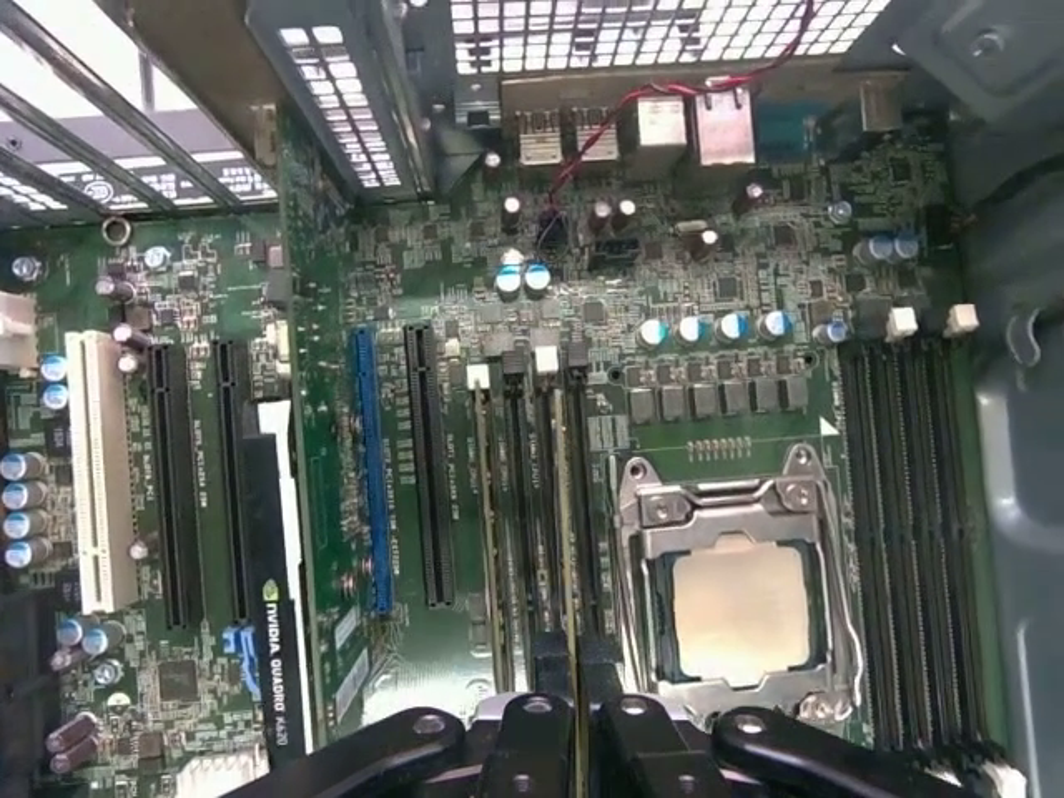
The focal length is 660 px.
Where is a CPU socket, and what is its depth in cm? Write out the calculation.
Pixel: (733, 614)
Edge pixels: (620, 598), (845, 581)
Size in the image = sqrt((845 - 620)^2 + (598 - 581)^2) = 226 px
True size: about 7.4 cm
Distance from the camera = focal length * true size / size in the image = 660 * 7.4 / 226 = 21.6 cm
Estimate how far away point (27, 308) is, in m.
0.207
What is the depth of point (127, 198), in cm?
19.9
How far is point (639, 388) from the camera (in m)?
0.218
